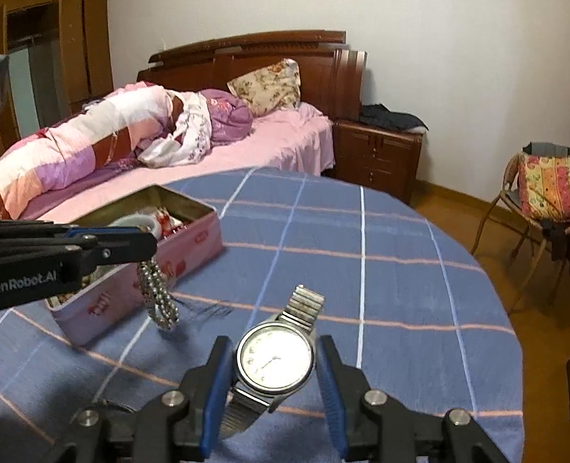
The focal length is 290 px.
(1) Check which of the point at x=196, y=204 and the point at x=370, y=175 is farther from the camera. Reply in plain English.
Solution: The point at x=370, y=175 is the farther one.
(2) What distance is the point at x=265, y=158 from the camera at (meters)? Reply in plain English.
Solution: Around 1.068 metres.
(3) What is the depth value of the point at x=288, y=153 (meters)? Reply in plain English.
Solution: The depth is 1.189 metres.
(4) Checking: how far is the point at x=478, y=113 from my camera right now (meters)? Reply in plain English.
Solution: Around 1.479 metres.
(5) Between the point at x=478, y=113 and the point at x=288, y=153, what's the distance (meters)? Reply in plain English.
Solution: Roughly 1.382 metres in a straight line.
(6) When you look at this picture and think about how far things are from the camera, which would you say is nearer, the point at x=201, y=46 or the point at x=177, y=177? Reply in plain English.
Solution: Pretty sure it's the point at x=177, y=177.
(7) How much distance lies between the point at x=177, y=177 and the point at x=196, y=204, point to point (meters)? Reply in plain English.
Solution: Around 0.646 metres.
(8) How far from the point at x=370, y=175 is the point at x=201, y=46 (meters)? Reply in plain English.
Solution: Somewhere around 1.647 metres.
